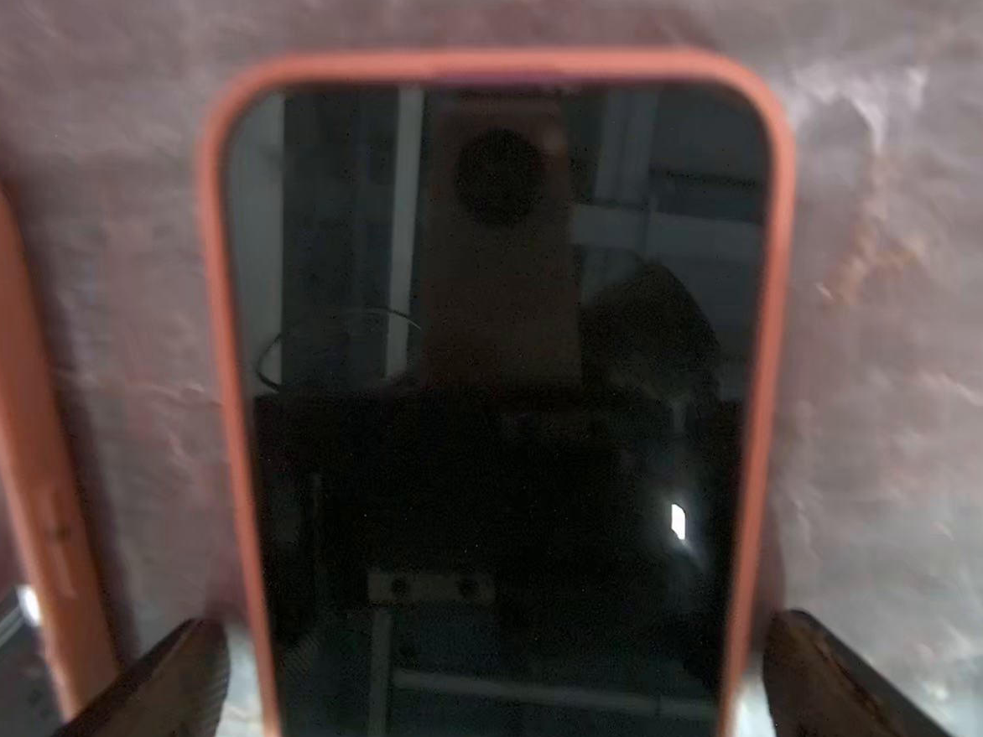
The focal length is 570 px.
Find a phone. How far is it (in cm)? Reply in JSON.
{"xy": [497, 236], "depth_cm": 7.9}
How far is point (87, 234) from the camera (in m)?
0.083
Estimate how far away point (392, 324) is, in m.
0.082
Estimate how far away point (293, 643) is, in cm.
9.3
